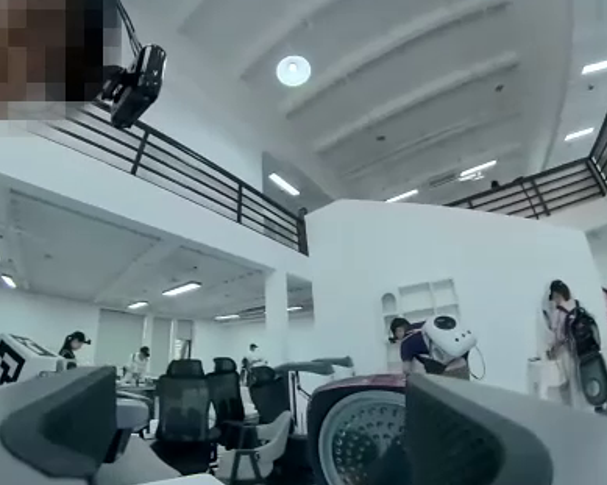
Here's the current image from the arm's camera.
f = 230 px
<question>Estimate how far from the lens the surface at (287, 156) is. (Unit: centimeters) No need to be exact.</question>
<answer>About 495 cm</answer>
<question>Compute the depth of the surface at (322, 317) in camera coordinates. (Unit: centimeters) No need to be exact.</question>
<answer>About 364 cm</answer>
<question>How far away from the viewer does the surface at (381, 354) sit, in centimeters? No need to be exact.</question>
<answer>About 289 cm</answer>
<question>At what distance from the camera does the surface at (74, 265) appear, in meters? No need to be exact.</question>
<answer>About 2.82 m</answer>
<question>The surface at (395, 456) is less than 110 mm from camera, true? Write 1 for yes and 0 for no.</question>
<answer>0</answer>
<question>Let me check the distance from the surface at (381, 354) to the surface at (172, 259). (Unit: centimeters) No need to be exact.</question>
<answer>About 326 cm</answer>
